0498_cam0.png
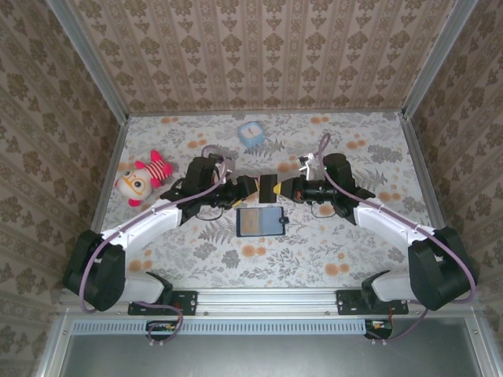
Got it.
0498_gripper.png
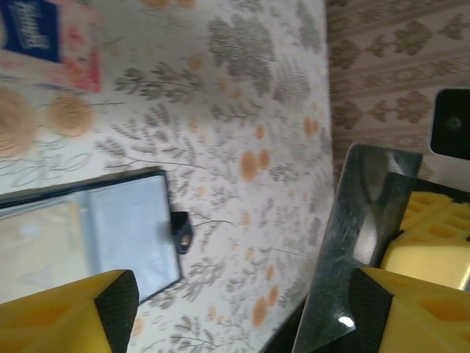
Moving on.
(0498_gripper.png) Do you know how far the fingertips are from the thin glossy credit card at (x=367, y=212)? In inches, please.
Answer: I'd put it at 2.3 in.
